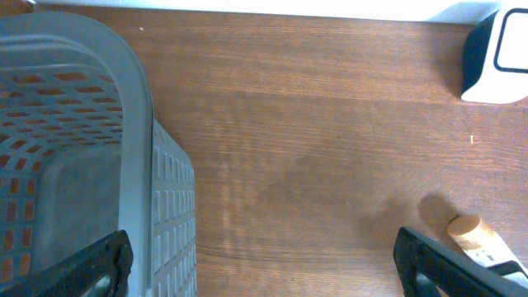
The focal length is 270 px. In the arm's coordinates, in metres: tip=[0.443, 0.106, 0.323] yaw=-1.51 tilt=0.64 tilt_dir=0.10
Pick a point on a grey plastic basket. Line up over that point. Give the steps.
Grey plastic basket: pixel (97, 172)
Spot straight below the gripper: (269, 210)
Gap right in the picture ≈ -0.277 m
Gap up in the picture ≈ 0.055 m
Picture right, in the arm's axes = (cos(yaw), sin(yaw)) = (cos(-1.51), sin(-1.51)) = (0.061, -0.998)
Picture up, in the arm's axes = (-sin(yaw), cos(yaw)) = (0.998, 0.061)
Move = gap right × picture right + gap up × picture up = -0.277 × (0.061, -0.998) + 0.055 × (0.998, 0.061) = (0.038, 0.280) m
Target = tip + move = (0.443, 0.106) + (0.038, 0.280) = (0.481, 0.386) m
Length of the move = √(0.038² + 0.280²) = 0.283 m
Lined up before the move (within 0.02 m)? 0.283 ≥ 0.02, so no
